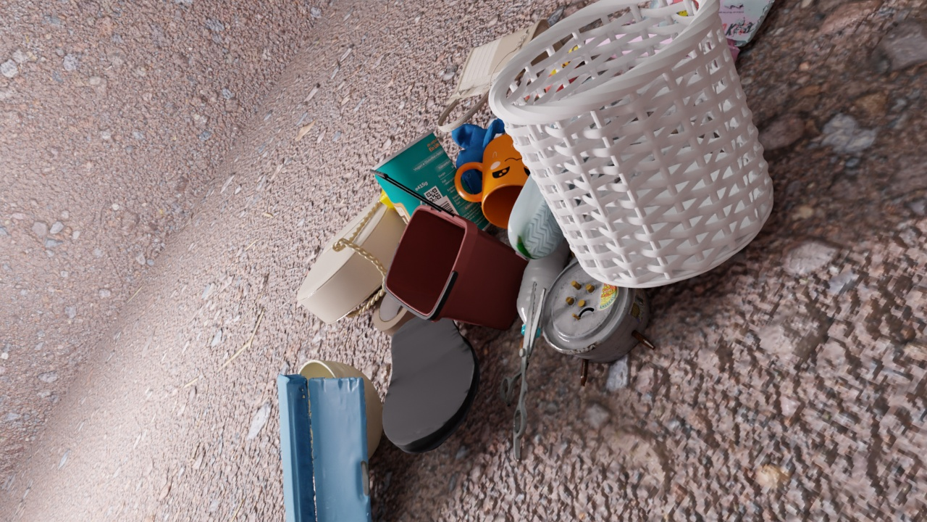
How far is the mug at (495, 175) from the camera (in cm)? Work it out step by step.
Edge pixels: (458, 167), (507, 227)
Actual size ≈ 9.7 cm
Apparent size = √((507 - 458)² + (227 - 167)²) = 77 px
Focal length ≈ 660 px
Distance = focal length × actual size / apparent size = 660 × 9.7 / 77 = 83.1 cm
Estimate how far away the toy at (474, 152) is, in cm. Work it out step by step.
Edge pixels: (476, 125), (476, 194)
Actual size ≈ 9.9 cm
Apparent size = 194 - 125 = 69 px
Distance = focal length × actual size / apparent size = 660 × 9.9 / 69 = 94.7 cm
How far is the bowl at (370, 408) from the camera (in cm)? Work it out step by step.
Edge pixels: (309, 360), (378, 445)
Actual size ≈ 13.8 cm
Apparent size = √((378 - 309)² + (445 - 360)²) = 109 px
Distance = focal length × actual size / apparent size = 660 × 13.8 / 109 = 83.6 cm
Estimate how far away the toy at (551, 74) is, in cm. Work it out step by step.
Edge pixels: (577, 46), (526, 101)
Actual size ≈ 10.4 cm
Apparent size = √((577 - 526)² + (101 - 46)²) = 75 px
Distance = focal length × actual size / apparent size = 660 × 10.4 / 75 = 91.5 cm
